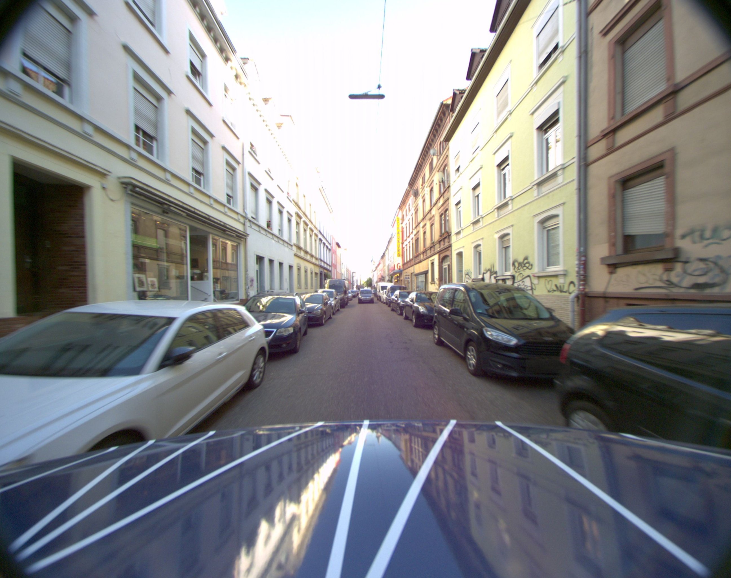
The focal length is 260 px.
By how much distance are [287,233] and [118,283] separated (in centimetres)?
1393

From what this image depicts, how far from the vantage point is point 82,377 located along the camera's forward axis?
2.03 m

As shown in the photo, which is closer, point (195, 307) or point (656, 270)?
point (656, 270)

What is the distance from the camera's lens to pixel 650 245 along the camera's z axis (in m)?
6.49

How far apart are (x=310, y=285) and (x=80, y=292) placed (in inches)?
848

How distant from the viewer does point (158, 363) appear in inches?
91.5

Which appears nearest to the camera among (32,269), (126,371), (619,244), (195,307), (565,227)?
(126,371)

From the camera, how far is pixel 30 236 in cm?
528

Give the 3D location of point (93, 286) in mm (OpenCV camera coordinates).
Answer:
(-5815, -119, 5452)

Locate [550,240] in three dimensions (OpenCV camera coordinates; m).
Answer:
(6.32, -1.76, 8.86)

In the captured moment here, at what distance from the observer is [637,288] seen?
5.75m

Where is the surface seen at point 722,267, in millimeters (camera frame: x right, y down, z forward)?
(6056, -404, 4368)

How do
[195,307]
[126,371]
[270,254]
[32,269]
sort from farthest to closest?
[270,254], [195,307], [32,269], [126,371]

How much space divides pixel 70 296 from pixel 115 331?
15.7ft

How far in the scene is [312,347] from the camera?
7664mm

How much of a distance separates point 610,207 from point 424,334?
618 centimetres

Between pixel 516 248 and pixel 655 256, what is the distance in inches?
190

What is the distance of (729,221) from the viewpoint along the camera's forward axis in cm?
426

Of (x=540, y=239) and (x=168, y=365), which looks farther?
(x=540, y=239)

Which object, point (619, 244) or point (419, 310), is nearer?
point (619, 244)

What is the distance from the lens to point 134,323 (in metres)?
2.71

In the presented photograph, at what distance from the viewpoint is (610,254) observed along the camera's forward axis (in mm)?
6363

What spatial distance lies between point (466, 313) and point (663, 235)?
4.56 meters
